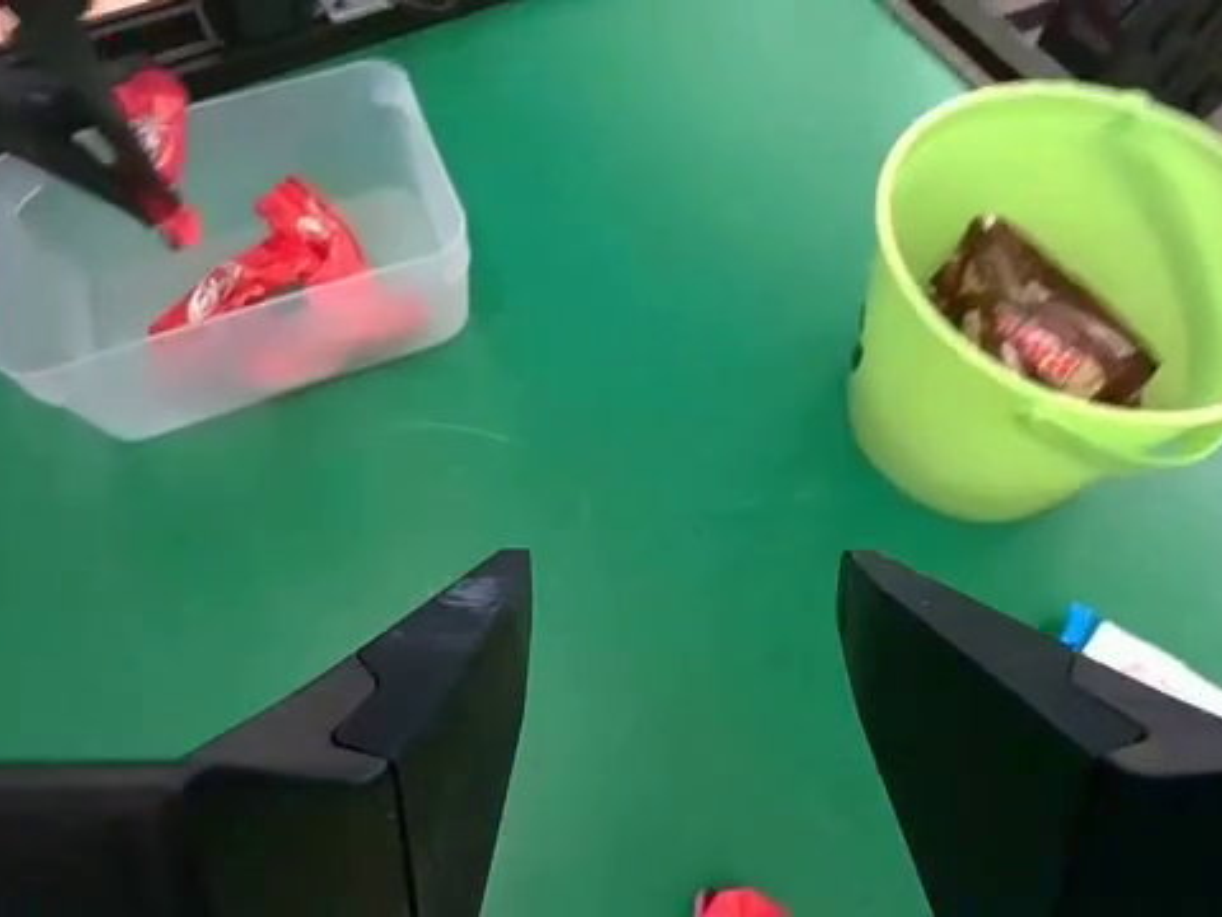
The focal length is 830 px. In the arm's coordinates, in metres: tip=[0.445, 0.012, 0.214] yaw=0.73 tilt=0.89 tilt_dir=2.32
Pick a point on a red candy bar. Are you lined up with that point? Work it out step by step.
Red candy bar: at (151, 120)
Where the gripper would land if lowered straight down: (673, 811)
Error right in the image ≈ -0.187 m
Error up in the image ≈ 0.217 m
Image right, in the arm's axes = (cos(yaw), sin(yaw)) = (cos(0.73), sin(0.73)) = (0.745, 0.667)
Image up, in the arm's axes = (-sin(yaw), cos(yaw)) = (-0.667, 0.745)
Move = error right × image right + error up × image up = -0.187 × (0.745, 0.667) + 0.217 × (-0.667, 0.745) = (-0.284, 0.037) m
Target = tip + move = (0.445, 0.012) + (-0.284, 0.037) = (0.161, 0.049) m
Length of the move = √((-0.284)² + 0.037²) = 0.286 m
Lined up (within 0.02 m)? 0.286 ≥ 0.02, so no
